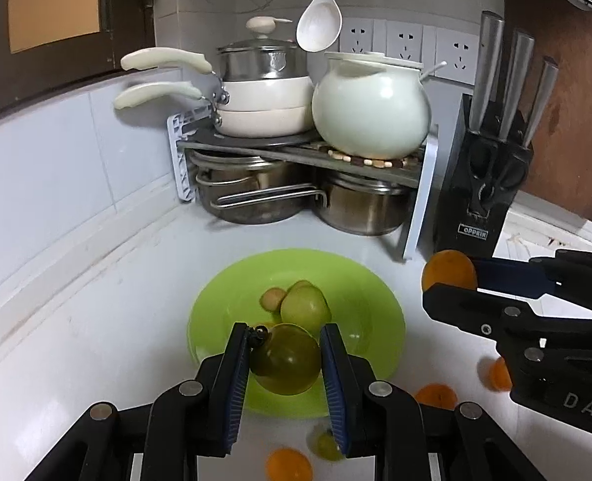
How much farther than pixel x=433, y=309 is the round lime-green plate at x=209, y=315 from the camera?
17.1 cm.
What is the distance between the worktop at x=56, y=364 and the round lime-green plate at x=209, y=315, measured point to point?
19.7 cm.
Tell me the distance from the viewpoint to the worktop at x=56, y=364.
24.0 cm.
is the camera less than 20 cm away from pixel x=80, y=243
No.
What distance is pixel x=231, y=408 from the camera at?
7.2 cm.
